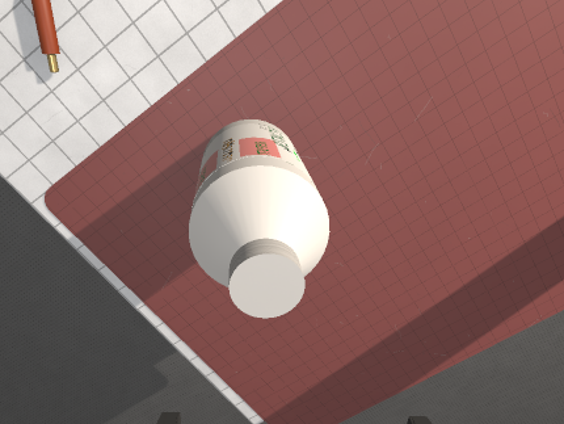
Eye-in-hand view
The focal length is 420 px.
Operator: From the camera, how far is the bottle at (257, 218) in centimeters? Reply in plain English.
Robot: Its depth is about 18.0 cm.
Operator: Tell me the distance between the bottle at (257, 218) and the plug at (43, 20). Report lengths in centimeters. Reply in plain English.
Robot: Around 18.9 cm.
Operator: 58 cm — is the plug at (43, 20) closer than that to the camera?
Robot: yep
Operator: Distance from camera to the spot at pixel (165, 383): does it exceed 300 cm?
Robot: nope
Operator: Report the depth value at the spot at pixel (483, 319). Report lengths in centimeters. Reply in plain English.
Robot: I'd say 38.9 cm.
